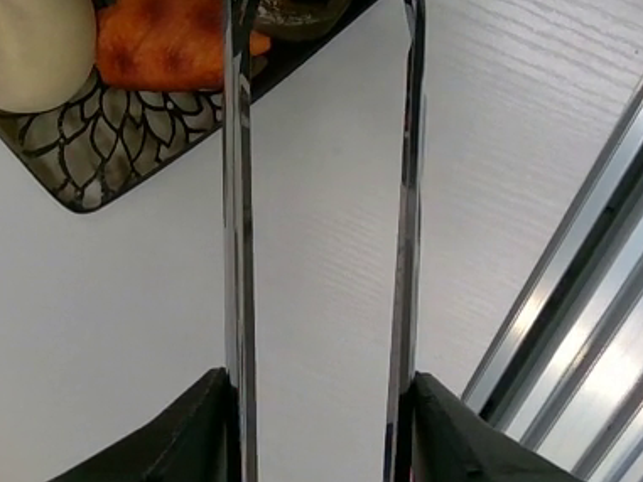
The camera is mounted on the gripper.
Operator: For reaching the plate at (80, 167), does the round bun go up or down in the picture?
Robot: Down.
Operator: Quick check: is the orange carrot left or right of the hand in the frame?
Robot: Left.
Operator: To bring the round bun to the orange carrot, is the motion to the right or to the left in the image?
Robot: Right.
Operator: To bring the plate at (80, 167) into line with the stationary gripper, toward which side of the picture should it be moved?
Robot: Right.
